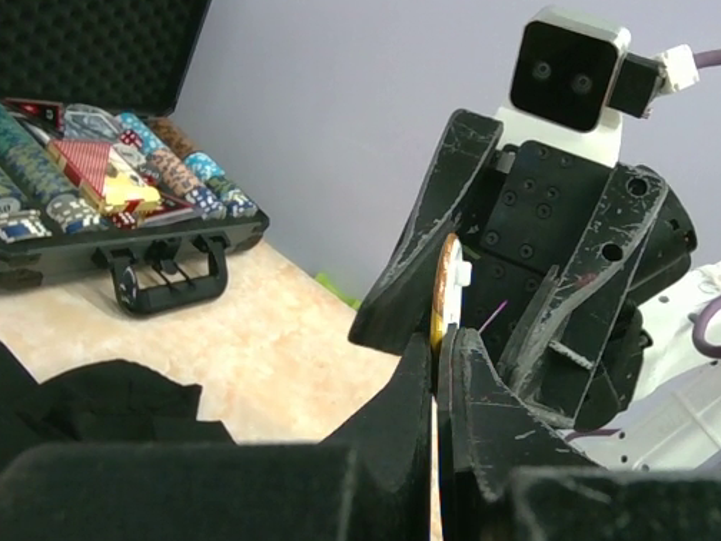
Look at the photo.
the surface at [33, 481] or the surface at [582, 295] nearer to camera
The surface at [33, 481]
which one is more distant the surface at [16, 56] or the surface at [560, 362]
The surface at [16, 56]
What's the length of the vector from the surface at [39, 99] to the surface at [711, 437]?
747 mm
is the surface at [693, 364] further away than 200 mm from cam
Yes
